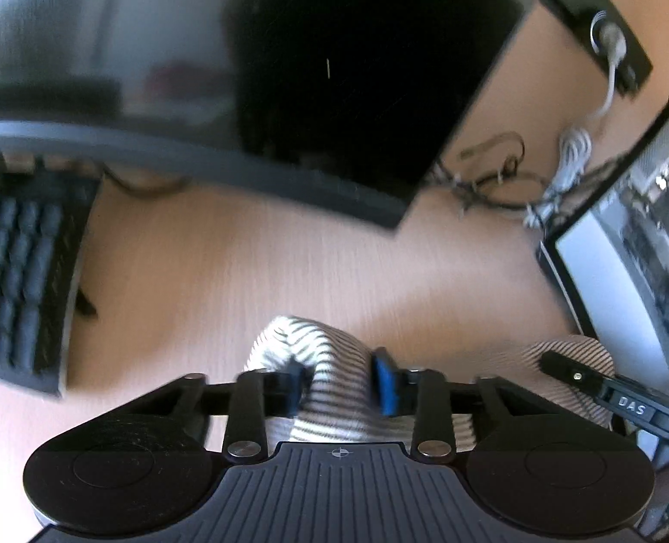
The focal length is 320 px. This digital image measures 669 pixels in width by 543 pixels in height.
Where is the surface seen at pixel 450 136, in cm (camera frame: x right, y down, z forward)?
(5.1, -6.0, 12.9)

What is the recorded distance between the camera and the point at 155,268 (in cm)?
19.2

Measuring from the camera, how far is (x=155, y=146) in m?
0.117

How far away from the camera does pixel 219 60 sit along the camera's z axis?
98 mm

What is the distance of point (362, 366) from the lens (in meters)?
0.135

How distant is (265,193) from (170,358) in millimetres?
109

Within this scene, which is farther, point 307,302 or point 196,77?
point 307,302

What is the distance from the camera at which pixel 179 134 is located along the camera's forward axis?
11.7cm

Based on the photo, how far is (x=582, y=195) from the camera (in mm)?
380

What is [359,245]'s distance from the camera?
0.282 metres

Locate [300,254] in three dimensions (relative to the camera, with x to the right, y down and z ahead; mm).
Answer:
(-26, -13, 250)

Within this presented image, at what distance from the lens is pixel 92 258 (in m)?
0.174

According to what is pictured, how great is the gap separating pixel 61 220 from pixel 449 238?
35.7 centimetres

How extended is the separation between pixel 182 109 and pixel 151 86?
0.018 meters

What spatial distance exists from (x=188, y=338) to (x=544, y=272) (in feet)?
1.544

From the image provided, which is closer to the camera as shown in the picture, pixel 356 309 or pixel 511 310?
pixel 356 309

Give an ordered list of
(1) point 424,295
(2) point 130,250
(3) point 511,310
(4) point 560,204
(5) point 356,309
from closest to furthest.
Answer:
(2) point 130,250 → (5) point 356,309 → (1) point 424,295 → (3) point 511,310 → (4) point 560,204
